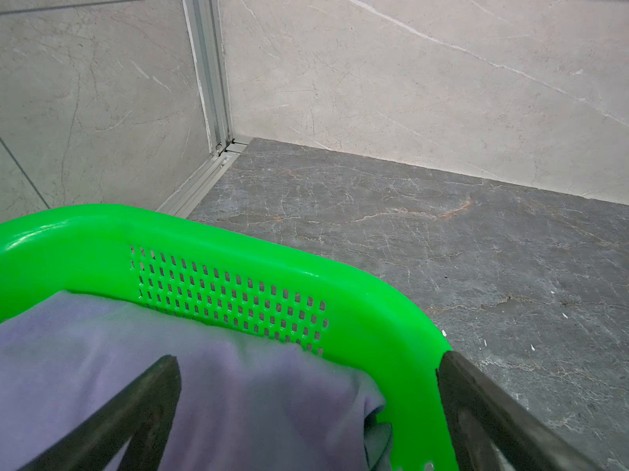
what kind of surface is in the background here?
A dark grey, marble-look surface with light veining, next to pale walls.
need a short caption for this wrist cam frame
Gripper over a laundry basket
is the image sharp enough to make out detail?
Yes, mostly sharp
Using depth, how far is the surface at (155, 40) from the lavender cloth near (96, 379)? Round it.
35 cm
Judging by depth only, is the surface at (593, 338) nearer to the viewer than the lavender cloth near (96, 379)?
no
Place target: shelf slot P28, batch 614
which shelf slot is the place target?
The place target is shelf slot P28.
